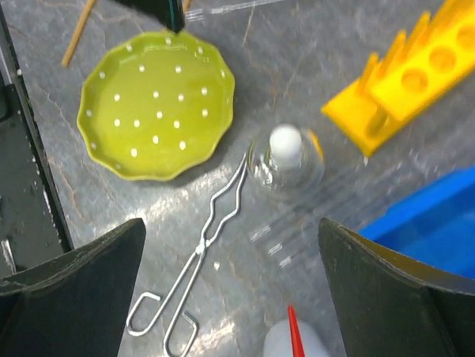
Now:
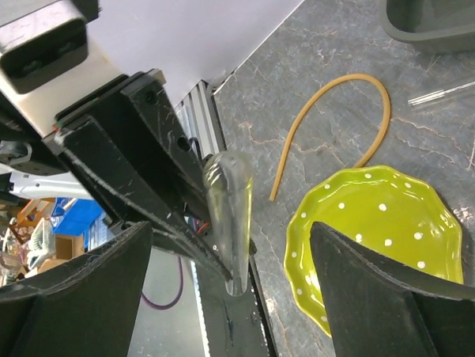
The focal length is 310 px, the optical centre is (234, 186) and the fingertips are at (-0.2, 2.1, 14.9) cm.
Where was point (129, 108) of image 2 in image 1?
out of view
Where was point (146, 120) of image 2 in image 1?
out of view
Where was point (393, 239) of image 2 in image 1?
[184, 94]
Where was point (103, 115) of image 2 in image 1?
out of view
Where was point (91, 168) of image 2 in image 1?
out of view
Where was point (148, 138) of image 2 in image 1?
out of view
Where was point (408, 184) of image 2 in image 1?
[200, 49]
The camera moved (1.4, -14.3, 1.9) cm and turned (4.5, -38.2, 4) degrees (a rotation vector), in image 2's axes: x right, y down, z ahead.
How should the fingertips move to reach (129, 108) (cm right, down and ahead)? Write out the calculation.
Same point in image 1: out of view, so can't triangulate
Depth ~ 17.8 cm
Right of the camera = (x - centre x) * depth / focal length = (129 - 234) * 17.8 / 310 = -6.0 cm
Down from the camera = (y - centre y) * depth / focal length = (108 - 186) * 17.8 / 310 = -4.5 cm
From the fingertips = (right, down, depth) - fingertips = (-6.0, -4.5, 17.8) - (-0.2, 2.1, 14.9) = (-5.8, -6.6, 2.9) cm
If I closed now, would that point be between the fingertips? no
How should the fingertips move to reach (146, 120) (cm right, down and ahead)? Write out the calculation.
Same point in image 1: out of view, so can't triangulate
Depth ~ 17.5 cm
Right of the camera = (x - centre x) * depth / focal length = (146 - 234) * 17.5 / 310 = -5.0 cm
Down from the camera = (y - centre y) * depth / focal length = (120 - 186) * 17.5 / 310 = -3.7 cm
From the fingertips = (right, down, depth) - fingertips = (-5.0, -3.7, 17.5) - (-0.2, 2.1, 14.9) = (-4.8, -5.8, 2.6) cm
If I closed now, would that point be between the fingertips? no
